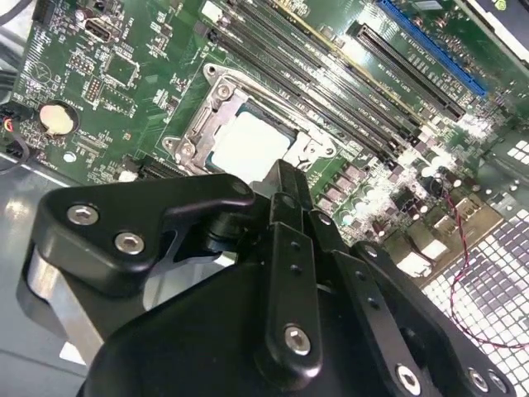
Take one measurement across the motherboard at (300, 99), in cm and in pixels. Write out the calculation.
Physical size: about 30.5 cm
Opposite edges: (32, 26), (486, 151)
Size in pixels = sqrt((486 - 32)^2 + (151 - 26)^2) = 471 px
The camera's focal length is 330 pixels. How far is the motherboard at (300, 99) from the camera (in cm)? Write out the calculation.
Distance from the camera = focal length * physical size / size in pixels = 330 * 30.5 / 471 = 21.4 cm
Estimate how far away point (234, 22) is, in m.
0.18
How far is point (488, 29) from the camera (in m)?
0.13
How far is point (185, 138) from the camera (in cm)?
21.7
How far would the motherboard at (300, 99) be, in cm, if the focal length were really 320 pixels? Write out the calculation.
Distance from the camera = focal length * physical size / size in pixels = 320 * 30.5 / 471 = 20.7 cm
